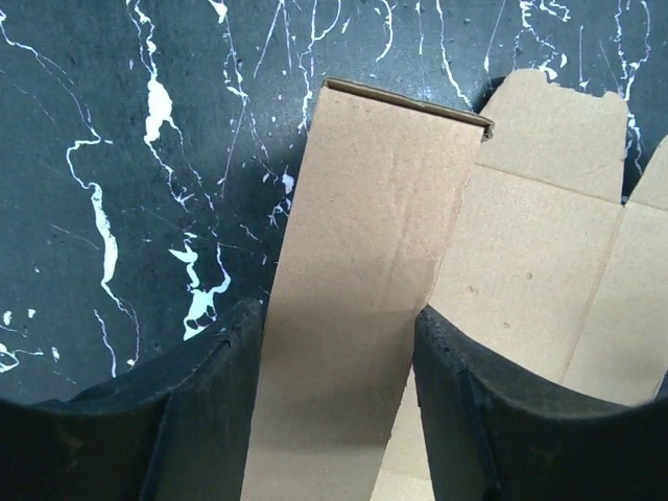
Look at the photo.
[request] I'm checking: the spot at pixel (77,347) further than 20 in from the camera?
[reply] no
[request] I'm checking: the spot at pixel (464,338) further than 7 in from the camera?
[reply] no
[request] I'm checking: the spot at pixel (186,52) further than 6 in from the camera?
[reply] yes
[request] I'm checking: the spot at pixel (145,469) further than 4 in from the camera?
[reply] no
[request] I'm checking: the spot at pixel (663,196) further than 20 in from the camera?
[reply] no
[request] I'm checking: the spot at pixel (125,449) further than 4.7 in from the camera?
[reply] no
